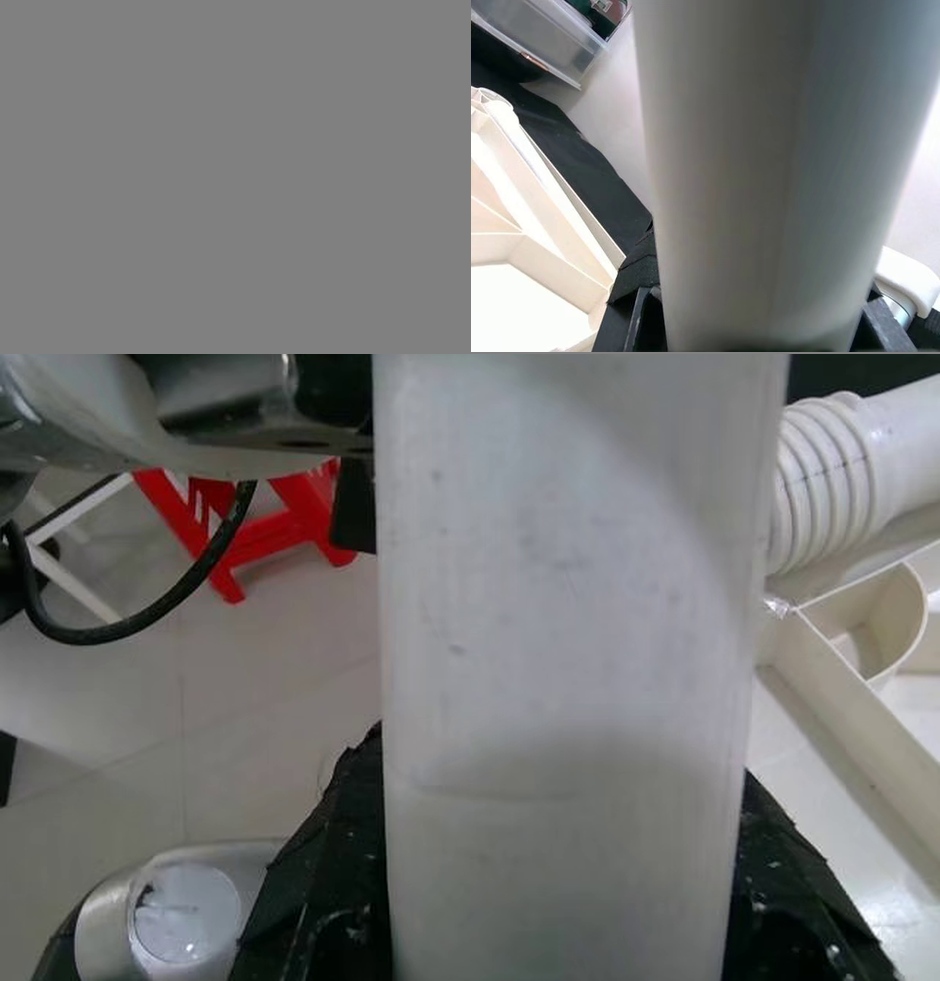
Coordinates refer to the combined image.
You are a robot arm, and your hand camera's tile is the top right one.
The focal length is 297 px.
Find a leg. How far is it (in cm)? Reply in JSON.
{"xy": [749, 184], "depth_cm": 4.1}
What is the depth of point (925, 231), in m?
0.562
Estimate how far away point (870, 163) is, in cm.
4.2
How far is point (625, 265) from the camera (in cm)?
7.4
